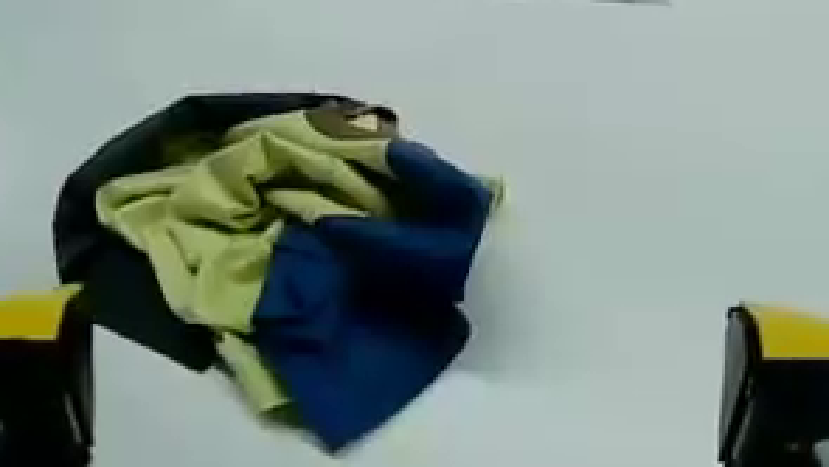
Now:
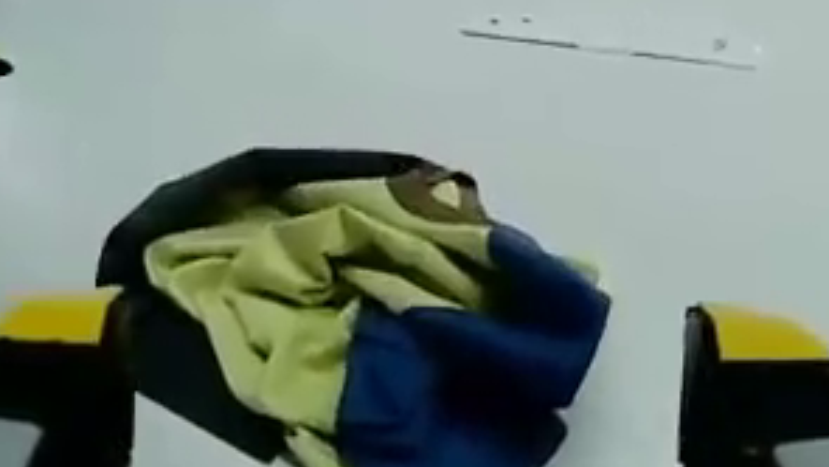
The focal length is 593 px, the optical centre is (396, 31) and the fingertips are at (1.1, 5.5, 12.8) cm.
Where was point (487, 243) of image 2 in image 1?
[386, 153]
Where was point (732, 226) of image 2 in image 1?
[643, 146]
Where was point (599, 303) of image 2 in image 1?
[483, 196]
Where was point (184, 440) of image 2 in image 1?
[132, 362]
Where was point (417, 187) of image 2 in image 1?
[334, 115]
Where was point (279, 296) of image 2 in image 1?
[214, 224]
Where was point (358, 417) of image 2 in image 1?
[271, 313]
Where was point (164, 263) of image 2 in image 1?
[112, 204]
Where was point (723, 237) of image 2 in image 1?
[639, 162]
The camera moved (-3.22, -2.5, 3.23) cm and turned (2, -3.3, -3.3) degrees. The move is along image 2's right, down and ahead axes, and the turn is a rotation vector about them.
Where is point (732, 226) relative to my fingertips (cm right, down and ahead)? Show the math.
Match in image 1: (643, 146)
Lens distortion: too large to triangulate
Depth ≈ 29.5 cm
Right of the camera ≈ 19.7 cm
Down from the camera ≈ 11.4 cm
Offset = (right, down, depth) - fingertips = (19.7, 11.4, 29.5) - (1.1, 5.5, 12.8) = (18.6, 5.9, 16.7) cm
Would closing now pinch that exact spot? no
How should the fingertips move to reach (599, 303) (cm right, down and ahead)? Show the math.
Match in image 1: (483, 196)
Lens distortion: too large to triangulate
Depth ≈ 20.4 cm
Right of the camera ≈ 7.9 cm
Down from the camera ≈ 10.6 cm
Offset = (right, down, depth) - fingertips = (7.9, 10.6, 20.4) - (1.1, 5.5, 12.8) = (6.8, 5.1, 7.6) cm
Would closing now pinch that exact spot? no
